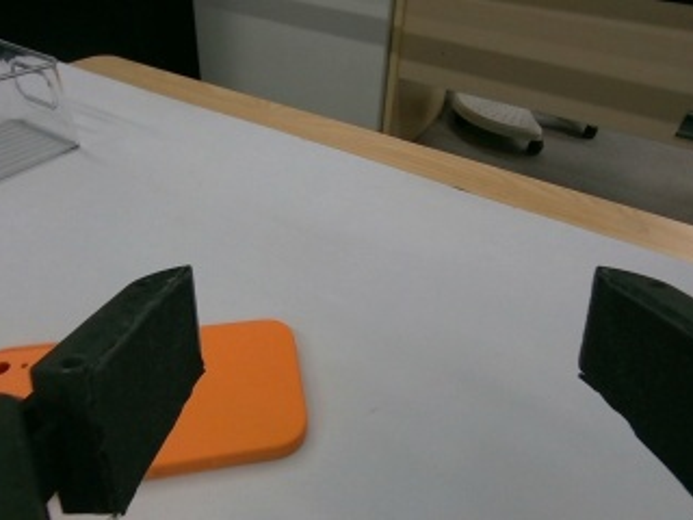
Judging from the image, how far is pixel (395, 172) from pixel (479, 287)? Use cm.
14.7

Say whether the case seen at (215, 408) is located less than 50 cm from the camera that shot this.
Yes

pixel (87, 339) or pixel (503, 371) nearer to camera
pixel (87, 339)

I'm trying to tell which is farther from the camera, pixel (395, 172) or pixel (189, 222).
pixel (395, 172)

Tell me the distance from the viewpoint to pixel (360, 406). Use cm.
23.3

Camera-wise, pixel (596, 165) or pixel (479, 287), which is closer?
pixel (479, 287)

